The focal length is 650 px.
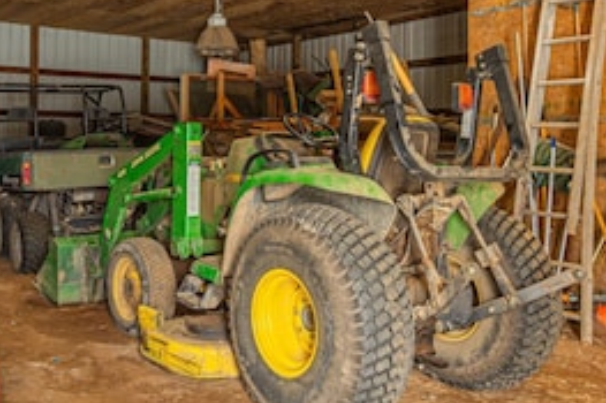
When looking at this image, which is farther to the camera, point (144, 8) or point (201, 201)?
point (144, 8)

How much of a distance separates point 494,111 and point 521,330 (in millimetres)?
3254

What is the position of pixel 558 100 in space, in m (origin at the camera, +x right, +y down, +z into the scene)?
(2.28, -0.94, 6.11)

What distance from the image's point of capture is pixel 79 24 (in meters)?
12.3

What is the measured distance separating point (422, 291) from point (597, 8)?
328 cm

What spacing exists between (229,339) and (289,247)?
2.85ft

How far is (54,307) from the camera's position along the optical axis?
18.6ft

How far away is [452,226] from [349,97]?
0.98 meters

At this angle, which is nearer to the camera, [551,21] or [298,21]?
[551,21]

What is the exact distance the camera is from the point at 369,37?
336 cm

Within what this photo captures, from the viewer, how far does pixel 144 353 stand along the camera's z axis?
4.29 m

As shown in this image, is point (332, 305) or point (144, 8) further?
point (144, 8)

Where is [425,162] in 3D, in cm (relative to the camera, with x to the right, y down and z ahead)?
(59, -21, 331)

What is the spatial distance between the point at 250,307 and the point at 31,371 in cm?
164

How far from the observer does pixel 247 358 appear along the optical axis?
138 inches

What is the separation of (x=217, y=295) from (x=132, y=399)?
80 cm

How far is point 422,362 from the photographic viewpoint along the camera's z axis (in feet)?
13.8

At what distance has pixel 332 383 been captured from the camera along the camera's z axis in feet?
9.97

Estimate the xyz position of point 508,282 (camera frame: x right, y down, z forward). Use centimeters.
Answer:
(104, 40, 355)

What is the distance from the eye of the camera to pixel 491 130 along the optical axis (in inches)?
261

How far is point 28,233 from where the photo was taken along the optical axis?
6.87 metres

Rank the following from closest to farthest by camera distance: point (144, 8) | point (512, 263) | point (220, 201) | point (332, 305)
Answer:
1. point (332, 305)
2. point (512, 263)
3. point (220, 201)
4. point (144, 8)

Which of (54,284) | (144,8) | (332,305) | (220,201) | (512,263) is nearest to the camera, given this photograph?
(332,305)
